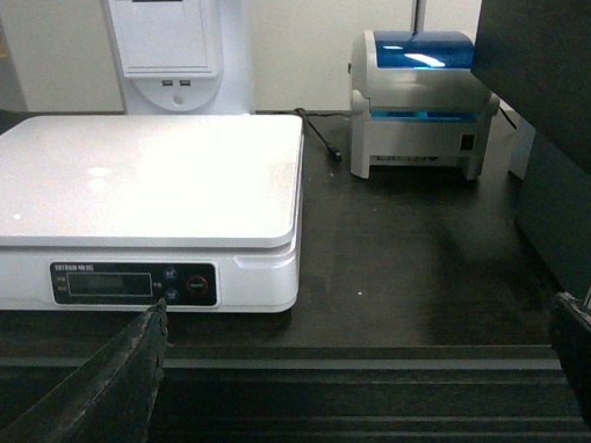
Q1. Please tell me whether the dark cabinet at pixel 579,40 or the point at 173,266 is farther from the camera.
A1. the point at 173,266

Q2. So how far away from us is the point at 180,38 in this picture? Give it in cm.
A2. 58.8 cm

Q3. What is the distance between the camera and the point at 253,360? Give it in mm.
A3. 382 mm

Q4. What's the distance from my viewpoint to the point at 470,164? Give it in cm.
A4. 60.5 cm

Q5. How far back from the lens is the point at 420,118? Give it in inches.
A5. 22.8 in

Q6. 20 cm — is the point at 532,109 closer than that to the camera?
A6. no

